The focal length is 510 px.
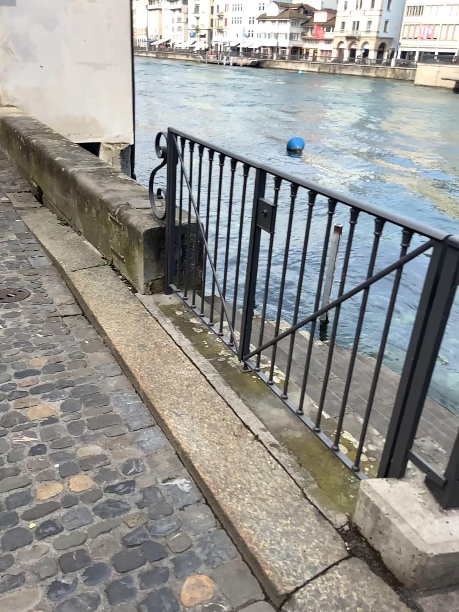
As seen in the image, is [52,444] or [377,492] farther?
[52,444]

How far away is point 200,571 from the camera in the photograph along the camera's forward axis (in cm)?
162

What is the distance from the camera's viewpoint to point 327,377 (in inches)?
111

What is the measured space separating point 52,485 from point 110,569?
44 centimetres

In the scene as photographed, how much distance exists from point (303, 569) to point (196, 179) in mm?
1952

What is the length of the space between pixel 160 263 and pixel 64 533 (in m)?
1.80

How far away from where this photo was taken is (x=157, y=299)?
128 inches

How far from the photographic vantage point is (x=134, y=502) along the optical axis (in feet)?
6.09

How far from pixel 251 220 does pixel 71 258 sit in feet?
7.20

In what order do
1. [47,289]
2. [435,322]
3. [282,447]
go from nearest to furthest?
[435,322], [282,447], [47,289]

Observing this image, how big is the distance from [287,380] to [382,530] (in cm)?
101

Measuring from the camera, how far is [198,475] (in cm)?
196

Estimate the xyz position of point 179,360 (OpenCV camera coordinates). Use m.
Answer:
(-0.26, 0.32, 2.64)

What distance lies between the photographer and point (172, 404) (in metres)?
2.32

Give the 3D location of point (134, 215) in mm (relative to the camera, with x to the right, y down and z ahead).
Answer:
(-650, -578, 3479)

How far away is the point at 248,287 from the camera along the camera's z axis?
2.34 metres

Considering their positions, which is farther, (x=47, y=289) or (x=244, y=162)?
(x=47, y=289)

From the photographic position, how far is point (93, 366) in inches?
107

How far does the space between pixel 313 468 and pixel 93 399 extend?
1.09 m

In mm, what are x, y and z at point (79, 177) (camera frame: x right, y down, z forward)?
(-1293, -1057, 4375)

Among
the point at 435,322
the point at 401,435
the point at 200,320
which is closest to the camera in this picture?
the point at 435,322

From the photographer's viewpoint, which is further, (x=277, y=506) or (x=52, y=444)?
(x=52, y=444)

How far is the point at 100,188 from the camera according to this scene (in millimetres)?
4051
